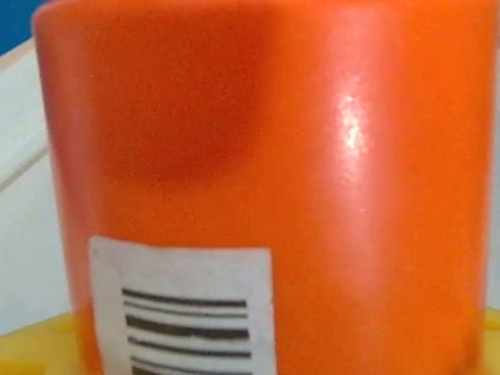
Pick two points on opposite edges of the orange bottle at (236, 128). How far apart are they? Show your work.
True size ≈ 4.9 cm
Endpoints: (49, 128), (489, 128)
Apparent size = 489 − 49 = 440 px
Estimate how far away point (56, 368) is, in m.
0.07
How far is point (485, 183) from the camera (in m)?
0.06
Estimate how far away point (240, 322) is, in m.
0.05
